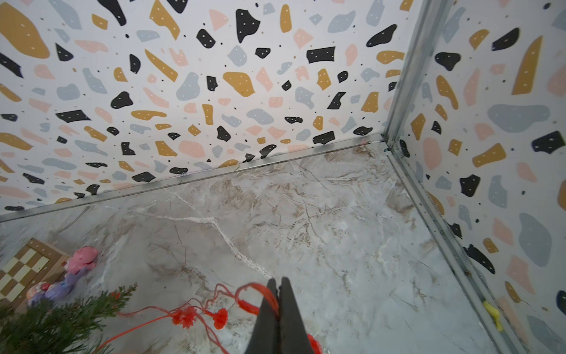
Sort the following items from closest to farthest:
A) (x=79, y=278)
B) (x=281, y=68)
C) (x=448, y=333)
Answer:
1. (x=448, y=333)
2. (x=281, y=68)
3. (x=79, y=278)

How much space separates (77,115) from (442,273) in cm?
71.8

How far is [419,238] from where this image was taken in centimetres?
34.7

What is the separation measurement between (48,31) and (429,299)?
0.687 metres

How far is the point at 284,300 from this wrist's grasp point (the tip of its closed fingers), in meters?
0.020

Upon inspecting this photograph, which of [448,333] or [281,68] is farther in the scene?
[281,68]

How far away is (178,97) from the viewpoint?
1.305 ft

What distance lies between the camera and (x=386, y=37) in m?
0.358

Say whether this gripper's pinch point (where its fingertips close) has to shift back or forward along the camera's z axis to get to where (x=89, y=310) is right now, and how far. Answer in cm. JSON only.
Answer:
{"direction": "forward", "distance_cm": 10.2}

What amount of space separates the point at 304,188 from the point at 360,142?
0.192 m

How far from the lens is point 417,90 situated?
1.340 feet

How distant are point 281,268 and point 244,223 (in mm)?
117

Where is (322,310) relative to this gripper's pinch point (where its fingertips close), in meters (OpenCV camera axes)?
(0.068, 0.147, 0.218)

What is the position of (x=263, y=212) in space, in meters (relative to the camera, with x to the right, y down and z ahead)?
(-0.034, 0.074, 0.428)

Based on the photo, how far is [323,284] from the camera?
0.333 metres

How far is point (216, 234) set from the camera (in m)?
0.418

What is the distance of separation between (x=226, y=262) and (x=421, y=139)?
1.549 ft

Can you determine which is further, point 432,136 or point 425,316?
point 432,136

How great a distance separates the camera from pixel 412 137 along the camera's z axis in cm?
45.5

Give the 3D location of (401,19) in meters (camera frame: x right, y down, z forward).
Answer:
(0.209, -0.250, 0.339)

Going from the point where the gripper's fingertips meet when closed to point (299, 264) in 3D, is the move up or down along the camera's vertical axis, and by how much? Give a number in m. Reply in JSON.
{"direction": "down", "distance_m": 0.098}

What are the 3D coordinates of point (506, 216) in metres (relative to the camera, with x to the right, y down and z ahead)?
(0.328, 0.055, 0.286)

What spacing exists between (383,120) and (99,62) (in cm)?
59.1

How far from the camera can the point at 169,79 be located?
0.370 meters

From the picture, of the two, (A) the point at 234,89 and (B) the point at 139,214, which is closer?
(A) the point at 234,89

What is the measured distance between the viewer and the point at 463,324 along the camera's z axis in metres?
0.277

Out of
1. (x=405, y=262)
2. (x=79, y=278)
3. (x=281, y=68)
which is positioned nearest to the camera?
(x=405, y=262)
